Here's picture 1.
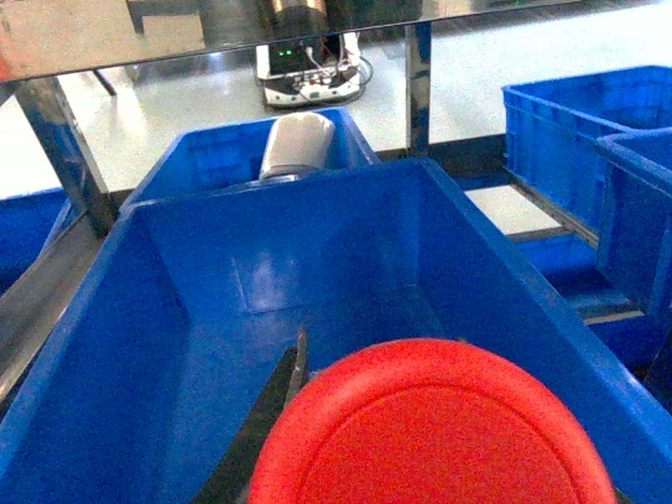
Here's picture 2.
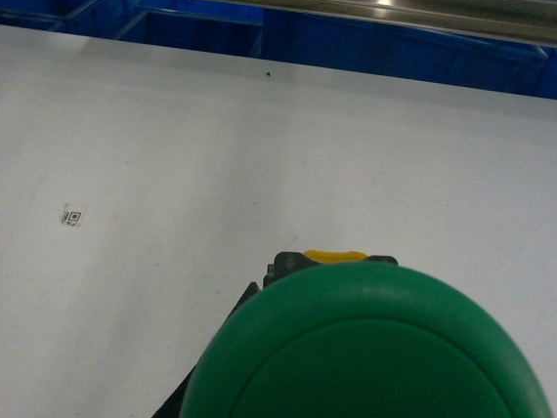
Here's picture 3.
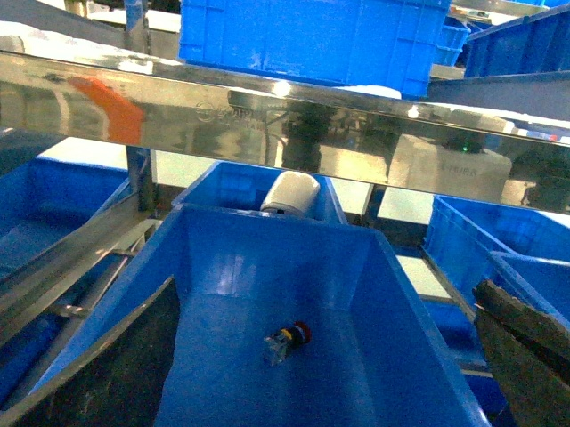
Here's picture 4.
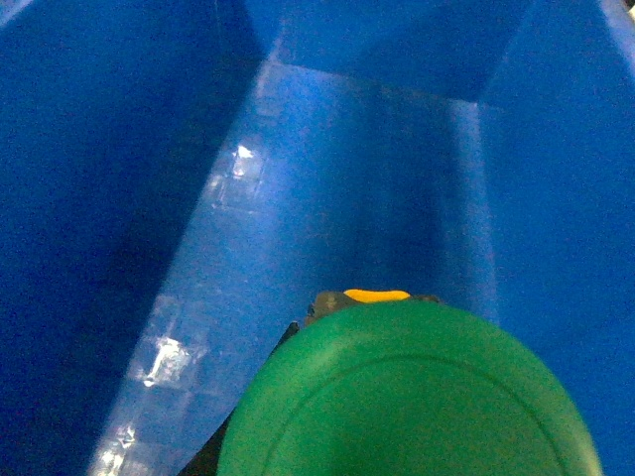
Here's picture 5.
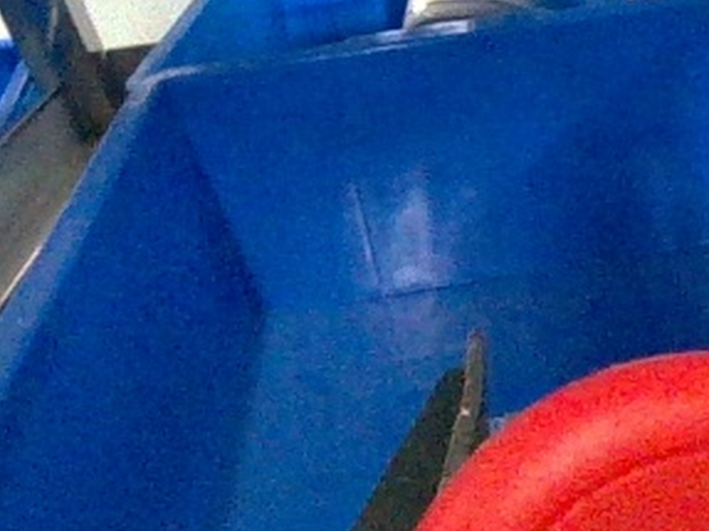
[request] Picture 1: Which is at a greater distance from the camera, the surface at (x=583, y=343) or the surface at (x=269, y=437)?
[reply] When the surface at (x=583, y=343) and the surface at (x=269, y=437) are compared by camera distance, the farther is the surface at (x=583, y=343).
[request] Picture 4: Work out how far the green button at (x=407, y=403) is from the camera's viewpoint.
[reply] The camera depth at the green button at (x=407, y=403) is 6.5 cm.
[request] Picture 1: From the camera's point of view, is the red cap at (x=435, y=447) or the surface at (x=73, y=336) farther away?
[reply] Between the surface at (x=73, y=336) and the red cap at (x=435, y=447), the greater distance from the camera belongs to the surface at (x=73, y=336).
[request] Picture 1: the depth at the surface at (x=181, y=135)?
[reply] The surface at (x=181, y=135) sits 94.8 cm from the camera.
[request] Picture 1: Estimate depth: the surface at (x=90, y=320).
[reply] The range from the camera to the surface at (x=90, y=320) is 39.8 cm.
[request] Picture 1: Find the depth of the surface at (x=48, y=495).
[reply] The distance between the lens and the surface at (x=48, y=495) is 29.6 cm.
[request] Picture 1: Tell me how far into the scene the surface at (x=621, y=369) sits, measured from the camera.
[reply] The camera depth at the surface at (x=621, y=369) is 26.8 cm.
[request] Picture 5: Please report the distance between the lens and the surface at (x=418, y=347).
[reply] By my estimate, the surface at (x=418, y=347) is 60.8 cm from the camera.
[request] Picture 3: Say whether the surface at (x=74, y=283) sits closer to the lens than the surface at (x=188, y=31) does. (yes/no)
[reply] no
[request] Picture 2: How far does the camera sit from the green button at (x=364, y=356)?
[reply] Seen from the camera, the green button at (x=364, y=356) lies at a depth of 6.3 cm.
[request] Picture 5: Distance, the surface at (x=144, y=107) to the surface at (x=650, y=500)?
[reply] distance from the surface at (x=144, y=107) to the surface at (x=650, y=500) is roughly 52.5 cm
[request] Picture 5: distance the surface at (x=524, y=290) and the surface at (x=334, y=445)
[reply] The direct distance between the surface at (x=524, y=290) and the surface at (x=334, y=445) works out to 15.7 cm.
